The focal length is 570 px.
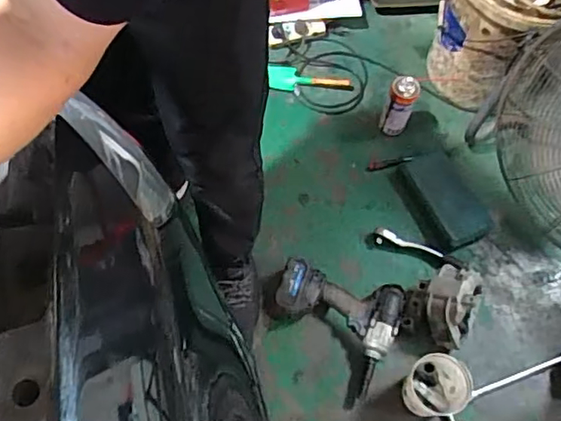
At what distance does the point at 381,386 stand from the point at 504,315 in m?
0.320

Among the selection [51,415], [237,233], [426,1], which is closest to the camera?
[51,415]

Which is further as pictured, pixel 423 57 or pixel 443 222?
pixel 423 57

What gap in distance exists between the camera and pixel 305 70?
146.5 cm

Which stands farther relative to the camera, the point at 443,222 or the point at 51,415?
the point at 443,222

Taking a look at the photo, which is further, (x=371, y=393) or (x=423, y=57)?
(x=423, y=57)

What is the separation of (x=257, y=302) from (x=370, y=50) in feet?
2.387

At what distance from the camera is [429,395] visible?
1.167m

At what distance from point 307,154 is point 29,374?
42.52 inches

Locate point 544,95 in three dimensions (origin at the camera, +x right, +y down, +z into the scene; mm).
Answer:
(576, -251, 1270)

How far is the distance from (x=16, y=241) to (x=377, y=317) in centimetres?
88.7

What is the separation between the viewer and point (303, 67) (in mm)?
1463

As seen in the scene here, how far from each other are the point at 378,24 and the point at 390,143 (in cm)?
34.7

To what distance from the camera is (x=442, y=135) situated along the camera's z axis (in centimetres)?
140.2

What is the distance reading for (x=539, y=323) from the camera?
1.293 m

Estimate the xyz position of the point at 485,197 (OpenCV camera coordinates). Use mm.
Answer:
(463, -30, 1318)

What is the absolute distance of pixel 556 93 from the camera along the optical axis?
1.248 meters

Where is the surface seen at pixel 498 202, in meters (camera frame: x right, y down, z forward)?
(0.499, -0.019, 1.337)

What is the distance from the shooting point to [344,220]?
1352 millimetres

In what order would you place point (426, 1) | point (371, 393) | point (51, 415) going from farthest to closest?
point (426, 1), point (371, 393), point (51, 415)

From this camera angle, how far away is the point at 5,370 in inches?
14.02

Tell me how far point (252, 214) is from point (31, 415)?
66.3 cm

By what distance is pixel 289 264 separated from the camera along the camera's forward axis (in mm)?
1203
